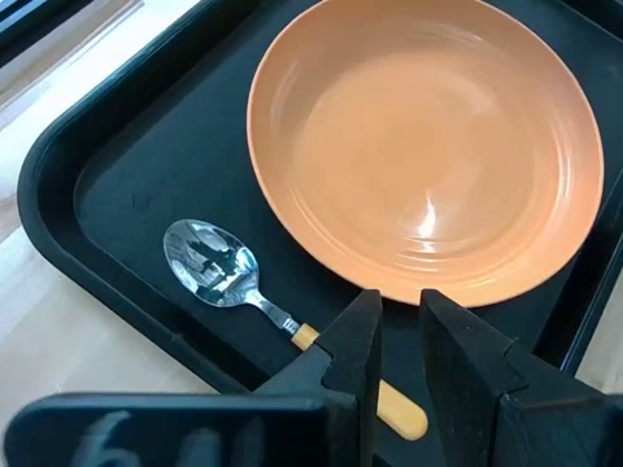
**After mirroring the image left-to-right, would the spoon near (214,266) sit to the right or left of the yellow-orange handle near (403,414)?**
Right

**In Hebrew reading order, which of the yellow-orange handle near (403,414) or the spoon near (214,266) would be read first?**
The yellow-orange handle

